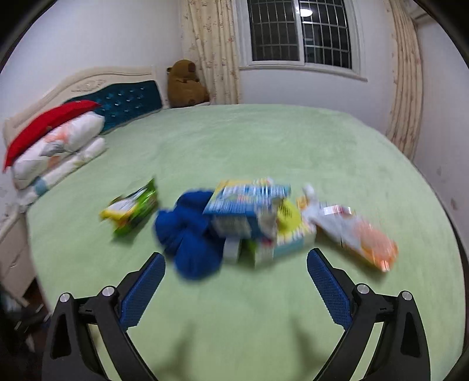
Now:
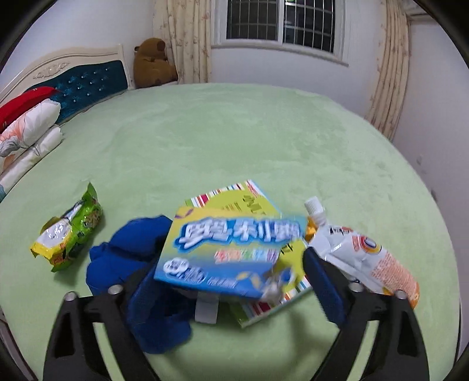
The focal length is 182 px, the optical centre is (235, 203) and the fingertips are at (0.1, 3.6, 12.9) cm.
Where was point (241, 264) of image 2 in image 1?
[252, 203]
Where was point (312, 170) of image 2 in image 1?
[320, 174]
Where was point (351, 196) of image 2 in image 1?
[350, 192]
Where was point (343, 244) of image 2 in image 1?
[326, 211]
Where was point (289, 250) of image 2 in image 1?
[288, 215]
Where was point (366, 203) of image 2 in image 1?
[363, 197]
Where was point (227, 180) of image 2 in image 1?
[252, 179]
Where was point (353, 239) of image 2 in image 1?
[333, 208]
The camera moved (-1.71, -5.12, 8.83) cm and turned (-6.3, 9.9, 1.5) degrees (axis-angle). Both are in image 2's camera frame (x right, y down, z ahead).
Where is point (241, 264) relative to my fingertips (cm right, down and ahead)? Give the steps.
In image 1: (252, 203)
Lens distortion: small
Without the rotation = (252, 203) rotated by (6.3, -9.9, -1.5) degrees = (220, 183)
Shift in y = 183 - 264 = -81 px
Pixels from centre = 183 - 203 = -20 px
Depth = (focal length · move down - pixels from centre · move ahead) / shift = (182 · (-5.12) - (-20) · 8.83) / (-81) = (-931.84 - (-176.6)) / (-81) = -755.24 / (-81) = 9.3 cm
Right of the camera ≈ 0.3 cm
Down from the camera ≈ 3.3 cm
From the fingertips = (right, down, depth) - fingertips = (0.3, 3.3, 9.3) - (0.1, 3.6, 12.9) = (0.2, -0.3, -3.6) cm
Between the fingers? maybe
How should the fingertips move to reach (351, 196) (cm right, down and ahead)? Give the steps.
In image 1: (350, 192)
Lens distortion: significant, but it mostly cancels in the depth
Without the rotation = (350, 192) rotated by (6.3, -9.9, -1.5) degrees = (311, 171)
Shift in x = 311 - 351 = -40 px
Pixels from centre = 311 - 235 = 76 px
Depth = (focal length · move right - pixels from centre · move ahead) / shift = (182 · (-1.71) - 76 · 8.83) / (-40) = (-311.22 - 671.08) / (-40) = -982.3 / (-40) = 24.6 cm
Right of the camera ≈ 18.5 cm
Down from the camera ≈ -1.2 cm
From the fingertips = (right, down, depth) - fingertips = (18.5, -1.2, 24.6) - (0.1, 3.6, 12.9) = (18.4, -4.8, 11.7) cm
Between the fingers? no
